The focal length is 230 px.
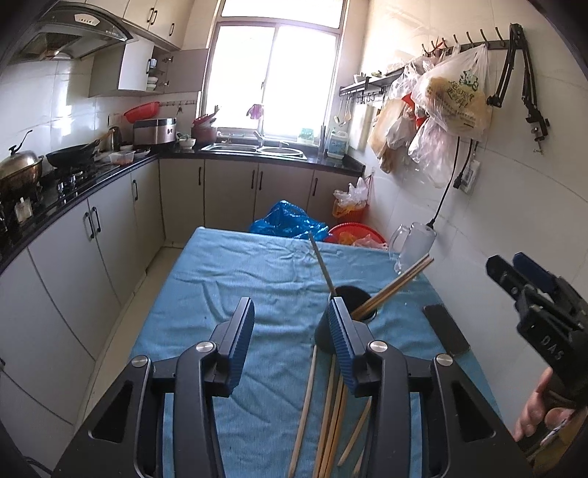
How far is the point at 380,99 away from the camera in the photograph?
114.3 centimetres

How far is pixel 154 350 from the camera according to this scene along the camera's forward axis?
0.957 ft

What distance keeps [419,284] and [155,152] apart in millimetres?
1677

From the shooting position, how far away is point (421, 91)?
1.621ft

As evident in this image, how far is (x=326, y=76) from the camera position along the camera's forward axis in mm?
1613

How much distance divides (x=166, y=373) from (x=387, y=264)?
67.8cm

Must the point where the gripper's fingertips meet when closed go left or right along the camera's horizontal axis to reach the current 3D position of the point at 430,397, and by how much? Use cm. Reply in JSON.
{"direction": "right", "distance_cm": 4.9}

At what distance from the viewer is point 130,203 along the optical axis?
105.8 centimetres

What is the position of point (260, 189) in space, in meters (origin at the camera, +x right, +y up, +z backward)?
(-0.221, 0.377, -1.503)

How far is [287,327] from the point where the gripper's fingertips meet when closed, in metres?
0.29

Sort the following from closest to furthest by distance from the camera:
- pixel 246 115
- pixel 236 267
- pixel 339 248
1. pixel 236 267
2. pixel 339 248
3. pixel 246 115

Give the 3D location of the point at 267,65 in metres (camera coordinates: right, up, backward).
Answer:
(-0.219, 1.589, -1.529)

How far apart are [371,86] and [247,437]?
65.33 inches

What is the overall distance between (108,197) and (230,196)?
0.84m

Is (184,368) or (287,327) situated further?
(287,327)

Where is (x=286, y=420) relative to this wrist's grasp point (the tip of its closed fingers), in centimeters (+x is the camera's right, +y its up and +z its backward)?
(-0.8, -21.2, -11.8)

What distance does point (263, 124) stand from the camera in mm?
1802

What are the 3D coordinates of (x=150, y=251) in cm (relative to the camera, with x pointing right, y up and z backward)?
(-103.6, -4.7, -142.3)

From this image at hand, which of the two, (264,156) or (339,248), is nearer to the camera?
(339,248)

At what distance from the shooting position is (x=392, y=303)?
50.2cm

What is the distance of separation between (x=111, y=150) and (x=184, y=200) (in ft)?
2.45

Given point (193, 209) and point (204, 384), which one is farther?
point (193, 209)

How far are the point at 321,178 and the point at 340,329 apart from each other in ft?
4.88

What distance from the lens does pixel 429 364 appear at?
0.222 ft

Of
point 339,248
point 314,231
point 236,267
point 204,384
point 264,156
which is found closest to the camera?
point 204,384

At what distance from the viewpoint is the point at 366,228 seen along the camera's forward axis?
3.585 feet

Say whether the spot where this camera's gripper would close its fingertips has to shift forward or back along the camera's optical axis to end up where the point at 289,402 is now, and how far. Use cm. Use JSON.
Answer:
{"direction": "forward", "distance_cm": 14.4}
